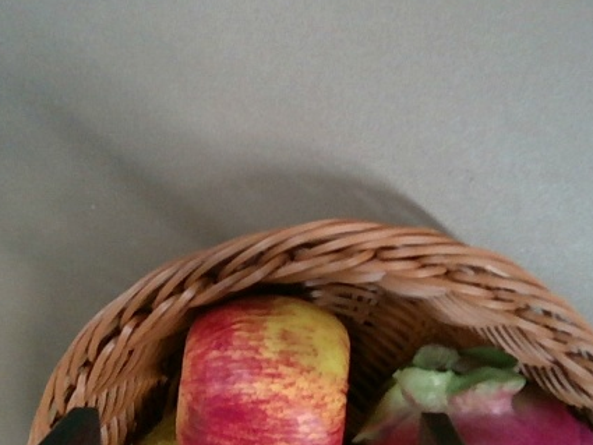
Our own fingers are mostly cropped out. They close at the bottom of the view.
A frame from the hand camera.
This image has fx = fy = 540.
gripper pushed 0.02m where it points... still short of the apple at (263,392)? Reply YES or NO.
NO

